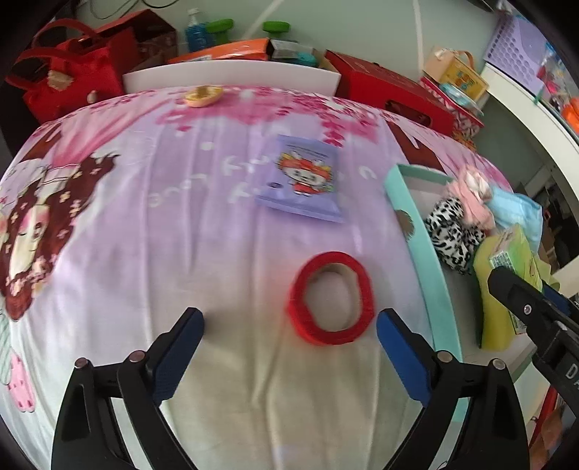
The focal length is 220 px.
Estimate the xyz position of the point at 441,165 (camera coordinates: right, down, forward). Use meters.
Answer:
(0.238, -0.130, 0.270)

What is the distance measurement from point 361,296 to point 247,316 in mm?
73

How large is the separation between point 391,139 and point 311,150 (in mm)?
162

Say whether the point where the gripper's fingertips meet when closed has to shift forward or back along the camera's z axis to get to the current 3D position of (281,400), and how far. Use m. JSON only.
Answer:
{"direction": "back", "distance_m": 0.027}

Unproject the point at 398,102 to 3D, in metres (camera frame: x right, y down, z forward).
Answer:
(0.252, -0.336, 0.383)

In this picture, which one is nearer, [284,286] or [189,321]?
[189,321]

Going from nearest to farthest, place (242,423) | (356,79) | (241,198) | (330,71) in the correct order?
1. (242,423)
2. (241,198)
3. (330,71)
4. (356,79)

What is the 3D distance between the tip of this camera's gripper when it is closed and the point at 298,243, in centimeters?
4.7

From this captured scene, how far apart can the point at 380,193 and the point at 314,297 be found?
0.131 metres

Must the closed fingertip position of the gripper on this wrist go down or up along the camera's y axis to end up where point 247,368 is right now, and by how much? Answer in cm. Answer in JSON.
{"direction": "down", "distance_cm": 3.2}

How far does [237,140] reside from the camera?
0.666ft

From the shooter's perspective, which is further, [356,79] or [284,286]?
[356,79]

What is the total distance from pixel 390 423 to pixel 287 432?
2.73 inches

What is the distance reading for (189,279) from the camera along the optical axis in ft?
0.420

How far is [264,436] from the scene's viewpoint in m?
0.091

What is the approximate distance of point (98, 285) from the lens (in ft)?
0.360

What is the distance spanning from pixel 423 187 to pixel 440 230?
81 millimetres

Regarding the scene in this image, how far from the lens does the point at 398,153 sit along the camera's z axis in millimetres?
255

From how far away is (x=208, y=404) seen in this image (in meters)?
0.095

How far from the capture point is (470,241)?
0.158 m

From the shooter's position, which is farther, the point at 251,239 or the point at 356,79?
the point at 356,79

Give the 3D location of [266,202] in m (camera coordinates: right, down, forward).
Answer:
(-0.015, -0.033, 0.155)

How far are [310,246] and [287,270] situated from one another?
26mm

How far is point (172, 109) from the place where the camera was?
0.220 meters

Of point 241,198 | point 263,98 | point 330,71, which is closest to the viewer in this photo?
point 241,198

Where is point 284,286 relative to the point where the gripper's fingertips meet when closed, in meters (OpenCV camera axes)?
(-0.002, -0.011, 0.008)

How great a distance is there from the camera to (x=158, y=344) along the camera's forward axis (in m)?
0.075
